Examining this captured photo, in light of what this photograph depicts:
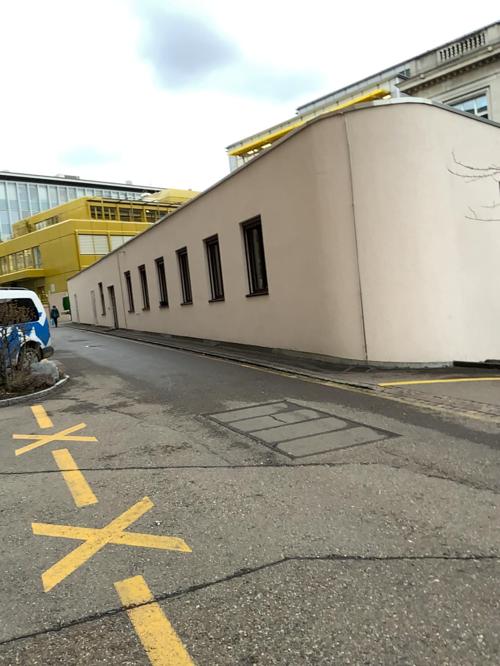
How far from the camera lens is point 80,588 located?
2.76 meters

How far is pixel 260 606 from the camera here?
8.27ft

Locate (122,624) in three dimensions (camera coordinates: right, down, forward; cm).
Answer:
(-57, 134, 248)

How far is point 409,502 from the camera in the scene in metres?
3.59

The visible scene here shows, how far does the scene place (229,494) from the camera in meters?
3.93

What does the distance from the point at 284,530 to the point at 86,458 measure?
2.34m

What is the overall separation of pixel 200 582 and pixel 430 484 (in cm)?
190

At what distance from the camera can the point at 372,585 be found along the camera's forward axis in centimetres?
264

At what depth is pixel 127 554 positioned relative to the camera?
3.03m

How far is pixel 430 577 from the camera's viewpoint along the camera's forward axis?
2688 millimetres

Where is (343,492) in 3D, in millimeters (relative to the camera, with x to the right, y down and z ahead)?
(661, 1157, 3852)

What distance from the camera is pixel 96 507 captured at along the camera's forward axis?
149 inches

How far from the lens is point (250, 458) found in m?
4.74

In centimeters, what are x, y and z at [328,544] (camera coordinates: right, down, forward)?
(44, 122, 309)
